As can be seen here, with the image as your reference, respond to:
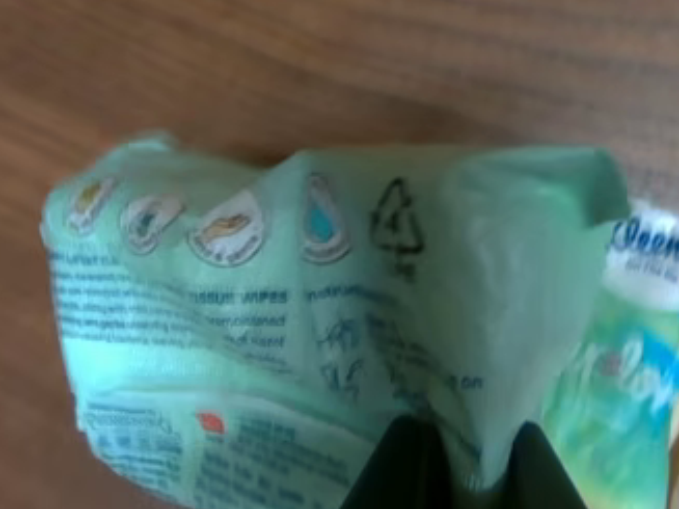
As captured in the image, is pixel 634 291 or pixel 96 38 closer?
pixel 634 291

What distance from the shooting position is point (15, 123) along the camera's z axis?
21.7cm

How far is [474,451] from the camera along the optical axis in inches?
2.96

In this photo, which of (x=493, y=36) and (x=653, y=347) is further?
(x=493, y=36)

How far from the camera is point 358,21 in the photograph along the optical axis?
0.194 m

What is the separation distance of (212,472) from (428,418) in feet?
0.201

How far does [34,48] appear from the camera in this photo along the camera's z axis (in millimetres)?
216

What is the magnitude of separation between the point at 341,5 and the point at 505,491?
0.157 m

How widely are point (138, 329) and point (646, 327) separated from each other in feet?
0.351

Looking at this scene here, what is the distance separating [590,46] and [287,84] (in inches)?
3.46

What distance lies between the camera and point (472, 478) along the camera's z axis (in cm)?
7.5

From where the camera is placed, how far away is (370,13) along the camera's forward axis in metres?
0.194

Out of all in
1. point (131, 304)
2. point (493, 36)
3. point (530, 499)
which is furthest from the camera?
point (493, 36)

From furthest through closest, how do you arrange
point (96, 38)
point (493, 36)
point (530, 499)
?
1. point (96, 38)
2. point (493, 36)
3. point (530, 499)

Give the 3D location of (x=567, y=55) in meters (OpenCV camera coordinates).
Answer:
(0.065, -0.057, 0.181)

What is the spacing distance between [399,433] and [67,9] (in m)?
0.180

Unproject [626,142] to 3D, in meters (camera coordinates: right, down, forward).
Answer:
(0.080, -0.031, 0.177)

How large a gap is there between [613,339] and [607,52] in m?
0.085

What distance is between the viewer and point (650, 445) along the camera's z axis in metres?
0.147

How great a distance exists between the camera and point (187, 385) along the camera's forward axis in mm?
132

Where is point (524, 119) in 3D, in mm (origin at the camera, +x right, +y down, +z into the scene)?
(52, -38, 184)

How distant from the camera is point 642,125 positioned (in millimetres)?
176

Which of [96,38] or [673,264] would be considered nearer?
[673,264]
